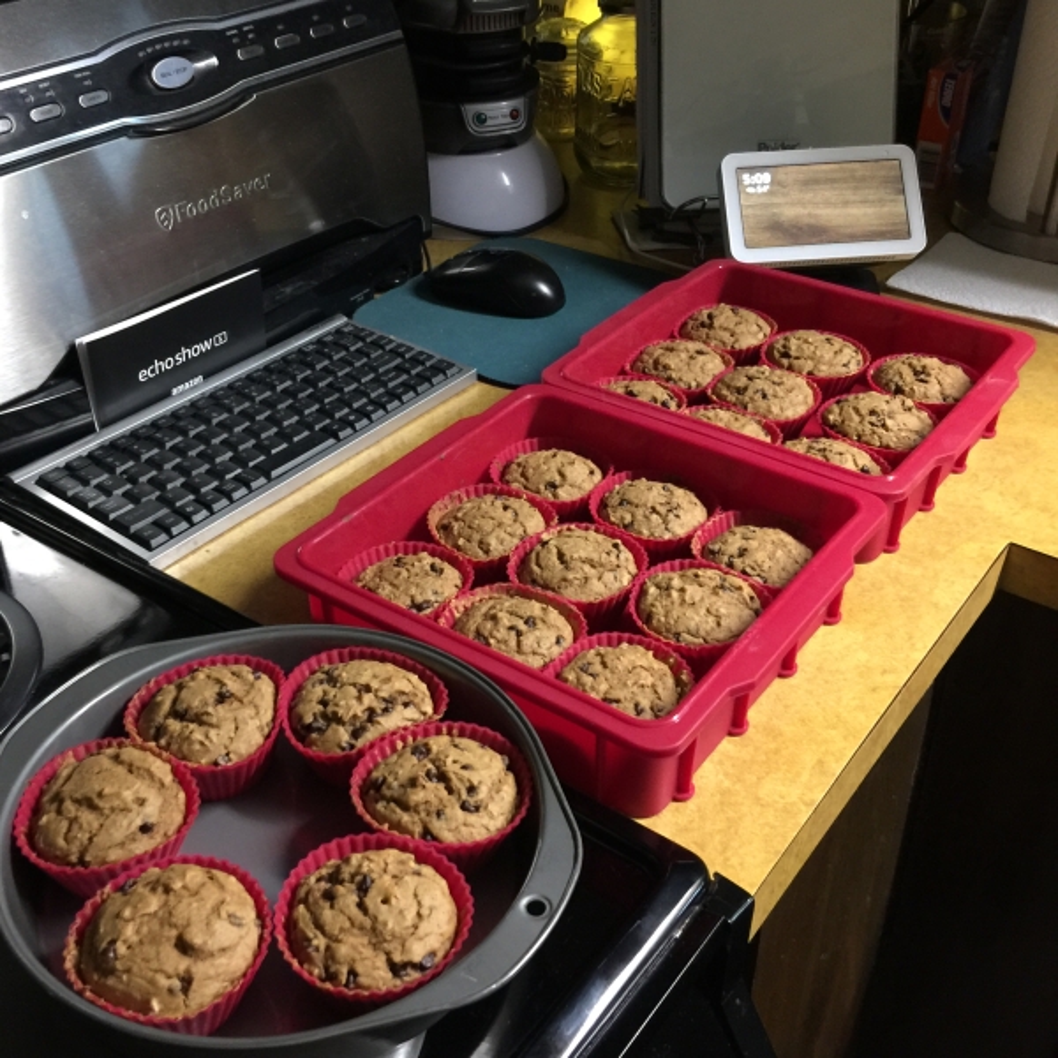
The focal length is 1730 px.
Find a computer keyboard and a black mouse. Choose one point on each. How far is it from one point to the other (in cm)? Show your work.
Computer keyboard: at (242, 438), depth ≈ 98.1 cm
Black mouse: at (498, 283), depth ≈ 114.0 cm
Difference in the image plane ≈ 18.0 cm
Depth difference = 114.0 − 98.1 = 15.9 cm
Straight-line distance = √(difference in the image plane² + depth difference²) = √(18.0² + 15.9²) = 24.0 cm
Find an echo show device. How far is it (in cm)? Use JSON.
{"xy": [822, 205], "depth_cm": 115.3}
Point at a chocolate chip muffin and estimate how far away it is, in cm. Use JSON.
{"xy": [171, 940], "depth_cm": 70.5}
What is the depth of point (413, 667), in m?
0.806
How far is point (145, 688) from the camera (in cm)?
79.7
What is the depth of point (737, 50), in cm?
121.6
